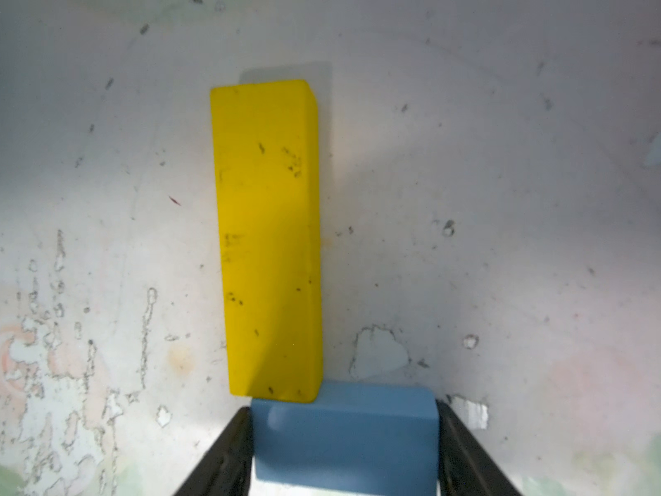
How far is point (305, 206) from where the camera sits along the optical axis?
0.08 m

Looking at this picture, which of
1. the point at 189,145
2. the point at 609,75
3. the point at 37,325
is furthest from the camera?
the point at 37,325

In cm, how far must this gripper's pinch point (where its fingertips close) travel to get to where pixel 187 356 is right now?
6.2

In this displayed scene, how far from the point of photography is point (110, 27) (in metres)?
0.10

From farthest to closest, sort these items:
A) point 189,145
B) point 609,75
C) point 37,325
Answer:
point 37,325, point 189,145, point 609,75

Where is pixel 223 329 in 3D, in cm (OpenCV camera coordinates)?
(-4.1, 2.9, 10.6)

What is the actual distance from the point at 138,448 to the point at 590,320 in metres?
0.18

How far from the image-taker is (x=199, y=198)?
0.10 m

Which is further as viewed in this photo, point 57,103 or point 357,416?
point 57,103

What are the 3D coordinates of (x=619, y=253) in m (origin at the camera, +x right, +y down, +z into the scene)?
(0.084, 0.002, 0.080)

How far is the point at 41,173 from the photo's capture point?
11.3cm

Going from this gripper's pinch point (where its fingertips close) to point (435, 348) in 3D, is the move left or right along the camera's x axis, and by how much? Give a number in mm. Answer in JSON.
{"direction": "right", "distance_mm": 33}

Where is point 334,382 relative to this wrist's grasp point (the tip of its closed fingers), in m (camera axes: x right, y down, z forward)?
(0.000, -0.008, 0.004)

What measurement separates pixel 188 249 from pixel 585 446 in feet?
0.48

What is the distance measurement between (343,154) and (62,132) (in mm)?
111

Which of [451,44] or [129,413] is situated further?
[129,413]

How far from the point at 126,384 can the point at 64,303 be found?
0.137ft

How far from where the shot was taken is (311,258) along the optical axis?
0.08 meters

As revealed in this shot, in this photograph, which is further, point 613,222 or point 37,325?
point 37,325

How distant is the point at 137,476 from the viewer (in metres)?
0.12

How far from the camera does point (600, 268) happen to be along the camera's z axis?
81mm

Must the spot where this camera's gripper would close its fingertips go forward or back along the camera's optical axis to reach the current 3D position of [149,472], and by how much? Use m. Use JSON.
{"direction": "forward", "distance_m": 0.026}

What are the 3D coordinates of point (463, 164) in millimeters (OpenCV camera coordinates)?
(40, -24, 84)

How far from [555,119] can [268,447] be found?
0.414ft

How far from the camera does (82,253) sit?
0.11 m

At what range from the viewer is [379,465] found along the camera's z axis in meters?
0.08
